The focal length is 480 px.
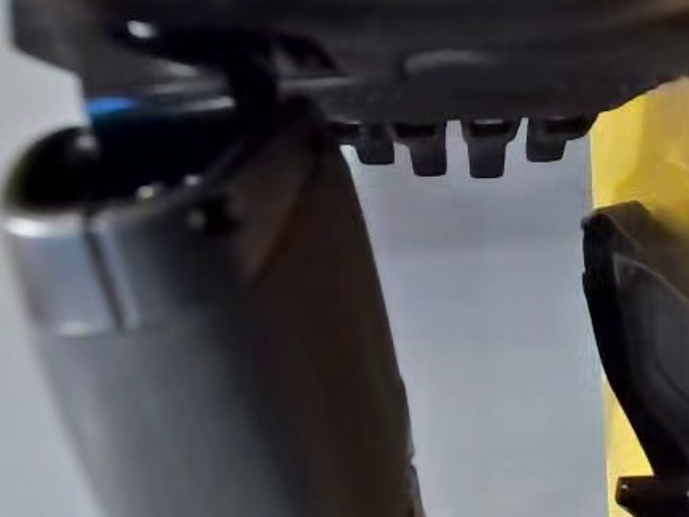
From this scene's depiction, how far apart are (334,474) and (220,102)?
4.8 centimetres

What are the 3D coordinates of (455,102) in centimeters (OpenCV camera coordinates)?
(1.8, -2.5, 7.3)

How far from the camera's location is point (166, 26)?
2.22 inches

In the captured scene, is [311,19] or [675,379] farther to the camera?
[675,379]

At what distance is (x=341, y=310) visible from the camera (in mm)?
66

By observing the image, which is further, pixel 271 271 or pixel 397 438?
pixel 397 438

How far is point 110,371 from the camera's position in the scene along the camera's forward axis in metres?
0.05

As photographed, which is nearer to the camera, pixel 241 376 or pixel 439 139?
pixel 241 376

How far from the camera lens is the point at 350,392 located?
67mm

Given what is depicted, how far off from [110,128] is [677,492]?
0.553 ft

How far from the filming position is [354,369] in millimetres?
67

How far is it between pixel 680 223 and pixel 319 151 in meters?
0.11

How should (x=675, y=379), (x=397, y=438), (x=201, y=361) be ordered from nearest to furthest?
(x=201, y=361)
(x=397, y=438)
(x=675, y=379)

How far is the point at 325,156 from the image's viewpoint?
6.4 cm

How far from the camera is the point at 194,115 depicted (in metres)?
0.06

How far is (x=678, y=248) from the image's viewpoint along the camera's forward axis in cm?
11.4

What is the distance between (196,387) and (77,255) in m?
0.02

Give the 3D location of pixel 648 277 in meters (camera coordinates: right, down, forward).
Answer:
(0.083, 0.006, 0.122)

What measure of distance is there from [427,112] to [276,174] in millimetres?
35

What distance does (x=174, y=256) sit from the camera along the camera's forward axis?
0.158 feet

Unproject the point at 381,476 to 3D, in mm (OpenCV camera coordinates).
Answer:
(6, 32, 73)

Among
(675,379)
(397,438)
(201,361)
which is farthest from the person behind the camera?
(675,379)
